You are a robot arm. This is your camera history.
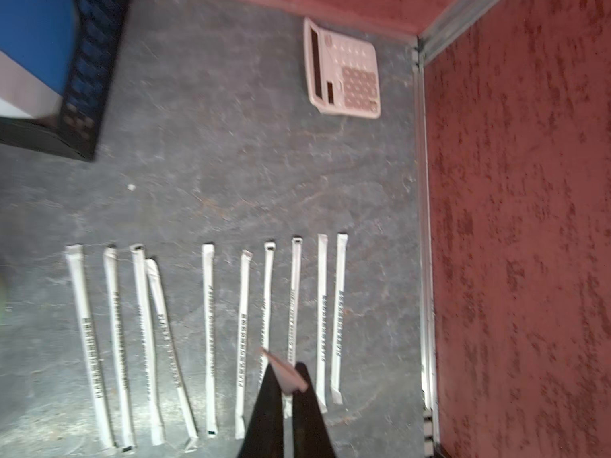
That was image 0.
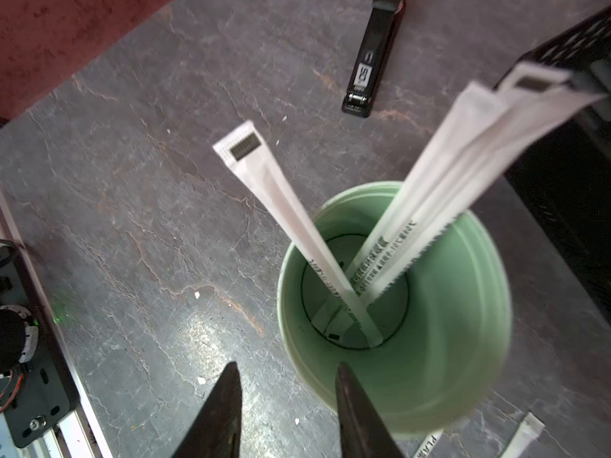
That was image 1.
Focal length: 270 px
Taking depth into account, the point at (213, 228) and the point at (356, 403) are 254 millimetres apart.
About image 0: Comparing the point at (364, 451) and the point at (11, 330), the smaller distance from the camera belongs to the point at (11, 330).
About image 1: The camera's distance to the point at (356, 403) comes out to 77 millimetres.
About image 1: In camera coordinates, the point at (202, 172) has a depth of 310 millimetres.
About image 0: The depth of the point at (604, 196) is 320 millimetres.
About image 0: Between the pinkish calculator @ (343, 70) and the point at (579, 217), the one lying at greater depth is the pinkish calculator @ (343, 70).
